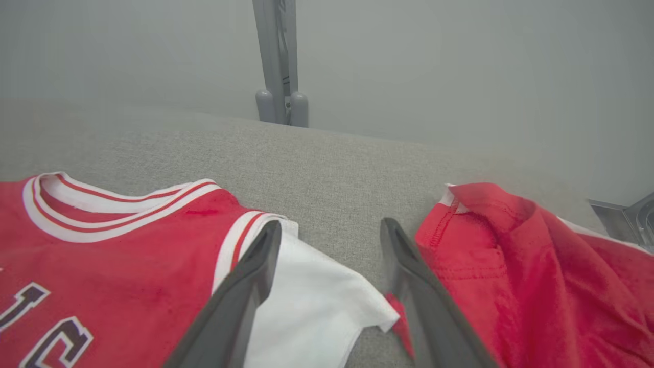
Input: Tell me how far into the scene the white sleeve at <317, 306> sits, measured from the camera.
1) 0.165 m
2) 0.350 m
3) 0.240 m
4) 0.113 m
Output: 1) 0.165 m
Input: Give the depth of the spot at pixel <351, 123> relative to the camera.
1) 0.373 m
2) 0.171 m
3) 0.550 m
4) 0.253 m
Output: 3) 0.550 m
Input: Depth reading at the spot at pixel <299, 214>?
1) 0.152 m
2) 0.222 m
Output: 2) 0.222 m
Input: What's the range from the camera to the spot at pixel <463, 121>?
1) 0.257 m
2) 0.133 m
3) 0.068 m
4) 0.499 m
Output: 4) 0.499 m
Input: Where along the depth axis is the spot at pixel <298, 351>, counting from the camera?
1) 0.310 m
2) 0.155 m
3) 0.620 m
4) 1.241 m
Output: 2) 0.155 m
